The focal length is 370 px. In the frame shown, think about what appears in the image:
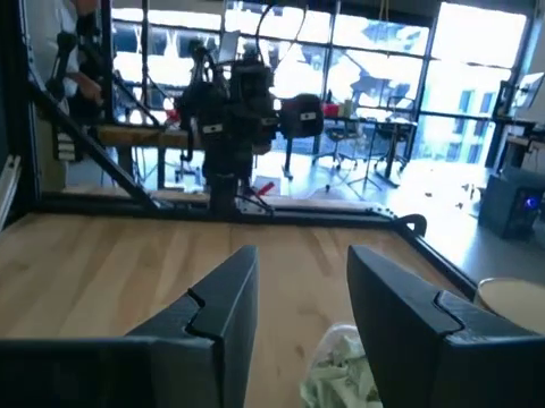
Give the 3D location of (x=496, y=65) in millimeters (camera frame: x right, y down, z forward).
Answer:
(2848, -1766, 4622)

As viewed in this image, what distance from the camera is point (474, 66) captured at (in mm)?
4605

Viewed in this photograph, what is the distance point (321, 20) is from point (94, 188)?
4.220 metres

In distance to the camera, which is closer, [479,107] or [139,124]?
[139,124]

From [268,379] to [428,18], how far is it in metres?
5.116

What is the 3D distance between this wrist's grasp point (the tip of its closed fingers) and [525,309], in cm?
28.8

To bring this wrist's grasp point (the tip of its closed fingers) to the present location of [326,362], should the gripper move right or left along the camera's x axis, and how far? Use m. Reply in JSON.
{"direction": "right", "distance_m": 0.038}

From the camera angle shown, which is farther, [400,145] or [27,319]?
[400,145]

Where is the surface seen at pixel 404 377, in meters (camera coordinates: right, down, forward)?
(0.026, 0.035, 0.073)

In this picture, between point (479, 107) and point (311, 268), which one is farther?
point (479, 107)

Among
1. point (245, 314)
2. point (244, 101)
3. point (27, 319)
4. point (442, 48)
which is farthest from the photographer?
point (442, 48)

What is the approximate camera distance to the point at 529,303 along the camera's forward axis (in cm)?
31.8

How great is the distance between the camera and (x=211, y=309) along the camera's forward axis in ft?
0.218

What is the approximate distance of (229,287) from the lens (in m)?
0.077

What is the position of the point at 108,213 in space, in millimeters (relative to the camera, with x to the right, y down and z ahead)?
(-313, 18, 708)

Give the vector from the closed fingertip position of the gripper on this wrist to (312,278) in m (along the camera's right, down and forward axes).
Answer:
(0.050, 0.095, 0.452)

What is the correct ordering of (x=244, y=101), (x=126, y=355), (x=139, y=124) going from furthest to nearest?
(x=139, y=124), (x=244, y=101), (x=126, y=355)

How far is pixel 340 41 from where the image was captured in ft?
14.427

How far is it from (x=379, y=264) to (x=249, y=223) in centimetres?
65.7

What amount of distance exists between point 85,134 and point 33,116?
0.297ft

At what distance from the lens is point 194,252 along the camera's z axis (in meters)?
0.600

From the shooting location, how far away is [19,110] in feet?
2.073

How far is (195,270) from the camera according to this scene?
0.548 meters

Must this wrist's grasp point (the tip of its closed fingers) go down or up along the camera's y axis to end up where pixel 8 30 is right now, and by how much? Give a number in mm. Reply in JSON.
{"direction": "up", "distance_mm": 299}

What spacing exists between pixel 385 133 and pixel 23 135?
4278 mm

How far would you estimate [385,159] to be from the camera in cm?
451.8

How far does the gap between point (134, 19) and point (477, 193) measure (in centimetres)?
399.5
